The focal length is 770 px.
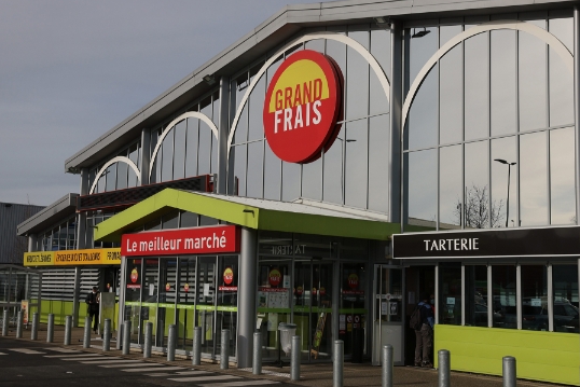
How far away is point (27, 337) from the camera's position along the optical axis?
25.9 m

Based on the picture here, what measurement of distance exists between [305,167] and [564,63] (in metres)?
8.17

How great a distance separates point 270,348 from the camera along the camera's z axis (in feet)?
59.9

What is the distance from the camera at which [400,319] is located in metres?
19.4

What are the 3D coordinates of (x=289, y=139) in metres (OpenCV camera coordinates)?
(-0.02, -1.62, 23.00)

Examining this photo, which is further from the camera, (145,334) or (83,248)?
(83,248)

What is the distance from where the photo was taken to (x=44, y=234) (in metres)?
38.9

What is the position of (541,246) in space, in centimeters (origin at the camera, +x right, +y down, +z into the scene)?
(519, 109, 1593)

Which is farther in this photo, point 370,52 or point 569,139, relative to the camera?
point 370,52

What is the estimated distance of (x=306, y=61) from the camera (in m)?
22.9

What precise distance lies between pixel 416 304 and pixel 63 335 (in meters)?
14.0

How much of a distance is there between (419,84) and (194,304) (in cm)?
820

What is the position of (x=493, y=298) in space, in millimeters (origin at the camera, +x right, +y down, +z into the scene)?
(4603, 2369, 17472)

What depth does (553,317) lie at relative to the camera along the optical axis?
16348 mm

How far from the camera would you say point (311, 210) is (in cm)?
2020

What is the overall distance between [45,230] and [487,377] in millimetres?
27519

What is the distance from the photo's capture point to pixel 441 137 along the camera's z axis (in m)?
19.4

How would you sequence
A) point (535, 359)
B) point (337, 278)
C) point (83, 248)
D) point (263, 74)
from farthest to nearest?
point (83, 248), point (263, 74), point (337, 278), point (535, 359)

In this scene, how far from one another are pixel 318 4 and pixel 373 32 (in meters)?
1.94

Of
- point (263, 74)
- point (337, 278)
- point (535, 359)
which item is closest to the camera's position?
point (535, 359)

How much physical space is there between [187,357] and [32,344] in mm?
6142

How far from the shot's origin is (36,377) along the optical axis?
15.3 meters
